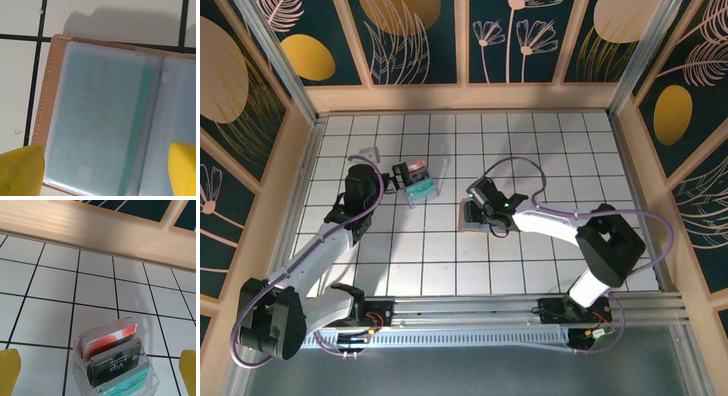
The distance separating the pale card at pixel (92, 117) from the fingertips is 48 mm.
Straight-line range from the fingertips to the card holder at pixel (45, 100): 74 mm.
